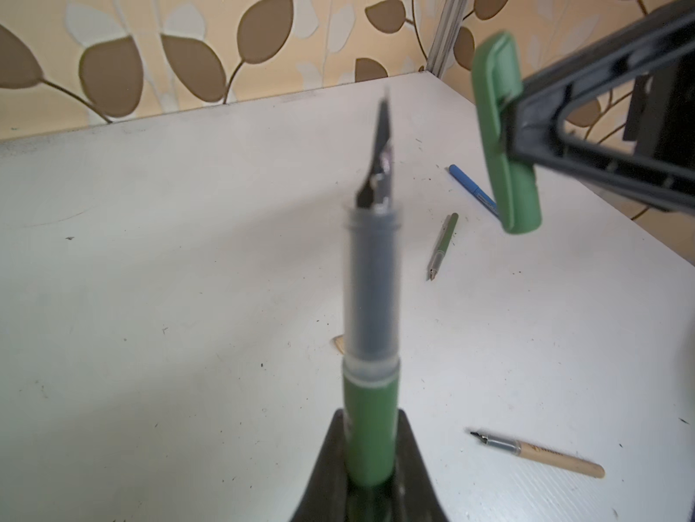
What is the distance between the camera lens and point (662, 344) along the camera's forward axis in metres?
0.327

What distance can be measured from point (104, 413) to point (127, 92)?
1.322ft

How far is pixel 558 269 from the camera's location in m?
0.375

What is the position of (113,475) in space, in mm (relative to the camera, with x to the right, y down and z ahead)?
(-159, 137, 213)

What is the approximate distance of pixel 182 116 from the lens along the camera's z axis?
0.447 metres

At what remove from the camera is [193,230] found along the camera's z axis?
0.337m

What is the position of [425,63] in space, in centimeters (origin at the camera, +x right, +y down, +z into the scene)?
(19.8, -45.8, 70.7)

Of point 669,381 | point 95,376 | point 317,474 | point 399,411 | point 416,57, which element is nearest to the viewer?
point 317,474

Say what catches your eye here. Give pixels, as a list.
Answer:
- dark green pen (372, 362)

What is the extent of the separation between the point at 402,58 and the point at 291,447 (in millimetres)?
734

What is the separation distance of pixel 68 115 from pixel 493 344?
0.599m

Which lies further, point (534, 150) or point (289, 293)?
point (289, 293)

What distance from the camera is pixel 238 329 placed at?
0.915 ft

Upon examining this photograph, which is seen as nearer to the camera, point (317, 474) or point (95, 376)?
point (317, 474)

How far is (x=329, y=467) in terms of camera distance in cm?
6.9

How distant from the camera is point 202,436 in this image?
0.754 ft

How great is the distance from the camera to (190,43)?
43.3 centimetres

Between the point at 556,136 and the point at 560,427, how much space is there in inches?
11.52
